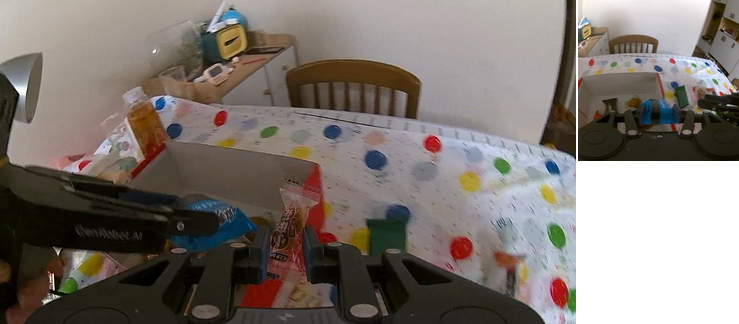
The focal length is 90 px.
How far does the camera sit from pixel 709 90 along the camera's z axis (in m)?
0.380

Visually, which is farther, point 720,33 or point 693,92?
point 720,33

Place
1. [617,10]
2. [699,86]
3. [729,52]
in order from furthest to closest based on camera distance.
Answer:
[729,52]
[617,10]
[699,86]

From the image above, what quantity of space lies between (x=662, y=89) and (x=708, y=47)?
272.0cm

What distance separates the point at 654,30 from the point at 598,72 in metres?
0.888

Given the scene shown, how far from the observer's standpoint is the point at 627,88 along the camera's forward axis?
318mm

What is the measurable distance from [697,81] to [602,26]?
1133 millimetres

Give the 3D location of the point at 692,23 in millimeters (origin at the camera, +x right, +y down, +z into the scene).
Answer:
(445, -769, 1017)

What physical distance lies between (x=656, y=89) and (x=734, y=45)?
7.326 ft

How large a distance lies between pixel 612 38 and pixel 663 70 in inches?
35.57

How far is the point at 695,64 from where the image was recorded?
0.590 m

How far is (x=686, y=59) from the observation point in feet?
1.997

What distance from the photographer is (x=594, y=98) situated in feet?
0.969

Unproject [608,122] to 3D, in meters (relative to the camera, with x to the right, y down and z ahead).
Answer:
(-0.043, 0.035, 0.065)

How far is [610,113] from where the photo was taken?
0.269ft

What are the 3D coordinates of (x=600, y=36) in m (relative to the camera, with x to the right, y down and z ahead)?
(-0.562, -0.433, 0.694)

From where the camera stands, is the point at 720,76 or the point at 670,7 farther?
the point at 670,7

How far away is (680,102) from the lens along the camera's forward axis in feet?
1.089

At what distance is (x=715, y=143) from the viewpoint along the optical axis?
0.040 m

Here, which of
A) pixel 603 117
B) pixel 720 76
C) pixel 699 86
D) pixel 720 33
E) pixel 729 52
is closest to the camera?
pixel 603 117

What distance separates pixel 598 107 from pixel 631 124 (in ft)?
0.956

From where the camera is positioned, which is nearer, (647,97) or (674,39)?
(647,97)

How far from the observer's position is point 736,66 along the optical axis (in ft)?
4.919
